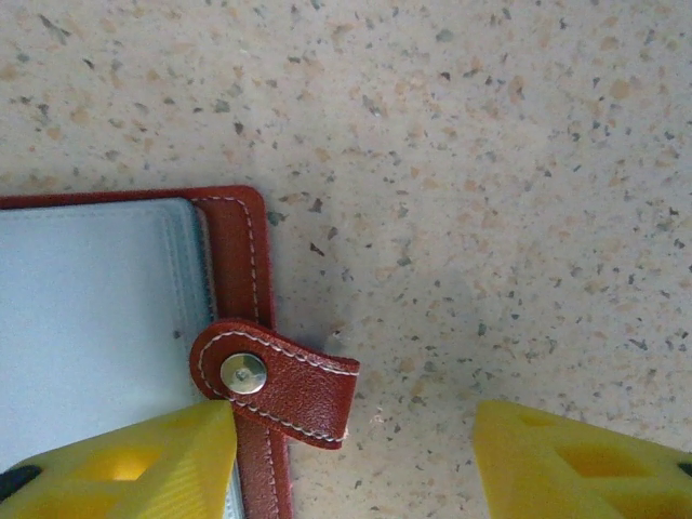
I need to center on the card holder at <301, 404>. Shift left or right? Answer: Left.
